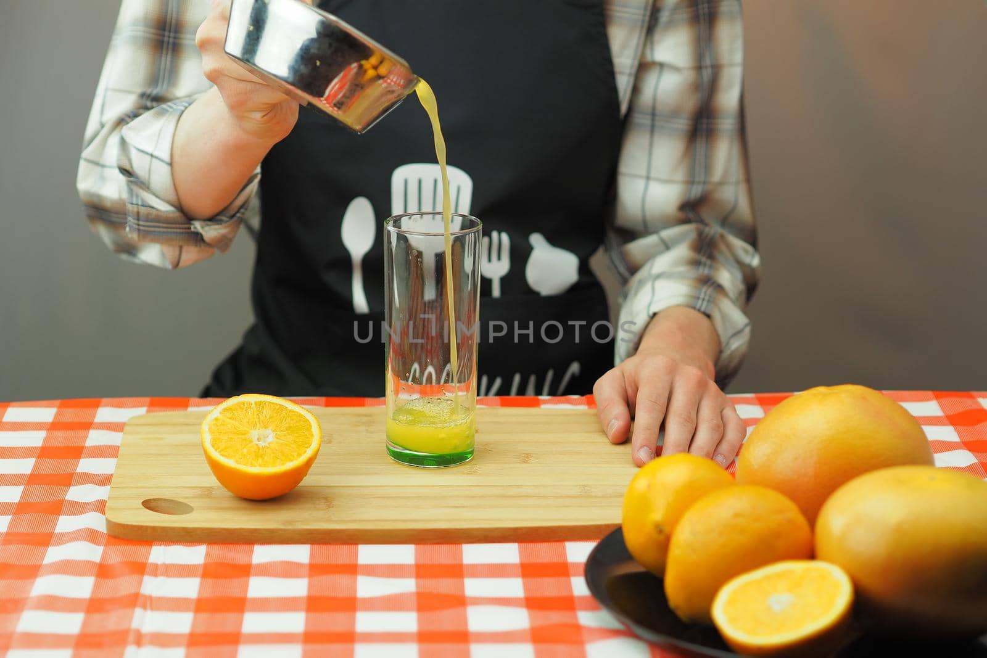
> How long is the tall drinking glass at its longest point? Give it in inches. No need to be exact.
6
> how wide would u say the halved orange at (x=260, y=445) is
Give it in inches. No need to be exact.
3
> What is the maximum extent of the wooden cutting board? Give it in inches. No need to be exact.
13
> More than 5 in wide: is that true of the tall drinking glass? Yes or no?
No.
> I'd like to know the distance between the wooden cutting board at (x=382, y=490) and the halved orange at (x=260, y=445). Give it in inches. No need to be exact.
3
